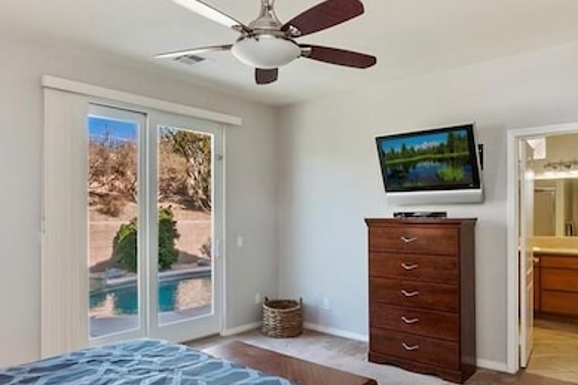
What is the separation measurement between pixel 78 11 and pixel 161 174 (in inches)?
69.2

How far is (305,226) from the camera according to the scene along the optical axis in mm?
5333

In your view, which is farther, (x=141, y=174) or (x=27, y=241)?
(x=141, y=174)

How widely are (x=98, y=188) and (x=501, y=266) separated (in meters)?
3.57

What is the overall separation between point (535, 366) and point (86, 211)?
4.14 metres

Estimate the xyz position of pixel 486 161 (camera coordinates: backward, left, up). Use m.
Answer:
(-3.99, -1.76, 0.27)

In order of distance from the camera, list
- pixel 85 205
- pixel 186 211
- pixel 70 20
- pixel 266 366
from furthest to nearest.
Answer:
pixel 186 211, pixel 85 205, pixel 70 20, pixel 266 366

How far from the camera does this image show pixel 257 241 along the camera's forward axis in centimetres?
536

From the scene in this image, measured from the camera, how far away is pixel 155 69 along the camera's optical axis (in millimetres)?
4188

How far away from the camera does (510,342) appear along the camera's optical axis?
376cm

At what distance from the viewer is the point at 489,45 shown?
360 centimetres

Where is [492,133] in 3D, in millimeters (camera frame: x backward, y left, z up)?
(-3952, -1798, 521)

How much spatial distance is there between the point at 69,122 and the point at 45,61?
1.62 feet

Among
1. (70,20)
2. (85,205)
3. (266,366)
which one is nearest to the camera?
(266,366)

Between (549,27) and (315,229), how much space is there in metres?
3.00

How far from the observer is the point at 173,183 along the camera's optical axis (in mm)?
4526

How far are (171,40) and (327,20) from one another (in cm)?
177

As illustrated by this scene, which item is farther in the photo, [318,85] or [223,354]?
[318,85]

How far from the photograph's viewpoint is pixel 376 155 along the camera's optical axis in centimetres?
473

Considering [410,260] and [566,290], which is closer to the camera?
[410,260]

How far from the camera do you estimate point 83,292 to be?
374cm

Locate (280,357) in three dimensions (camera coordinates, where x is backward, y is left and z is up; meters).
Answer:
(-2.52, 0.05, -0.94)

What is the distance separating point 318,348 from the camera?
448cm
